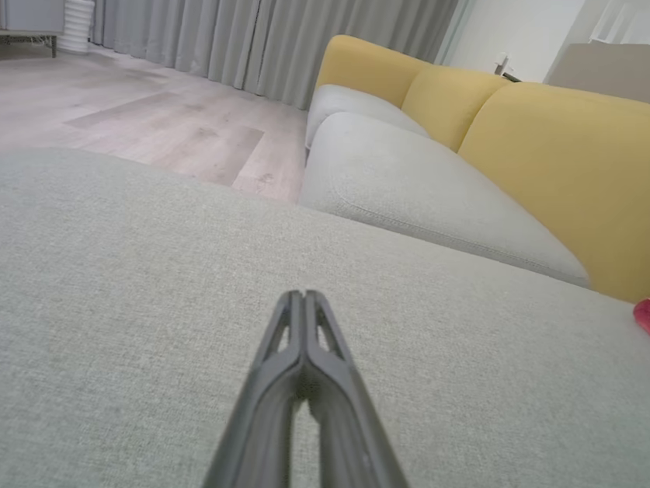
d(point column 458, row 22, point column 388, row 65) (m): 0.95
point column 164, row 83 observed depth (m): 2.71
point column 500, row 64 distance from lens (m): 2.18
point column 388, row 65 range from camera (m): 2.65
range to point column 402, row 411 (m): 0.22
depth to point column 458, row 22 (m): 3.13
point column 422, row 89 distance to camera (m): 2.40
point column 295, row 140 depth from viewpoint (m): 2.39
